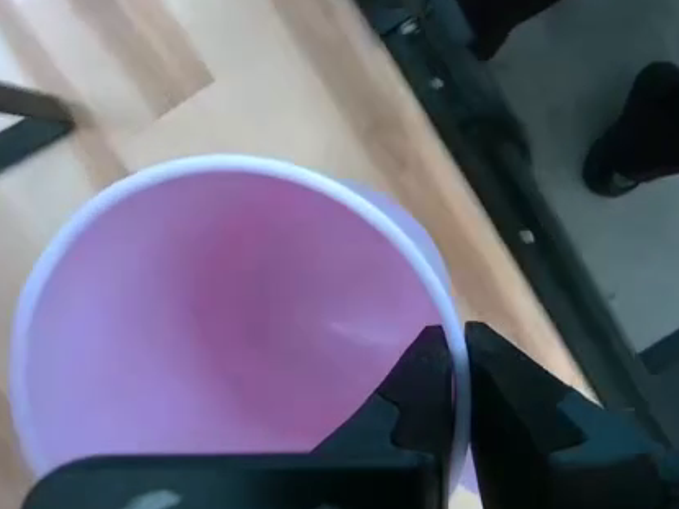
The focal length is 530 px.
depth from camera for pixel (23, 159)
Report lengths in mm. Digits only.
200
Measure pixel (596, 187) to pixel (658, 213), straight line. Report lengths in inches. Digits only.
5.6
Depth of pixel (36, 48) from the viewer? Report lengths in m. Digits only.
0.195
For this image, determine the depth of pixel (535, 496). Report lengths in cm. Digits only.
5.9
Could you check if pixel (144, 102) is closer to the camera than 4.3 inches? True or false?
False.
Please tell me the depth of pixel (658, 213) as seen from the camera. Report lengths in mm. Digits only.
959
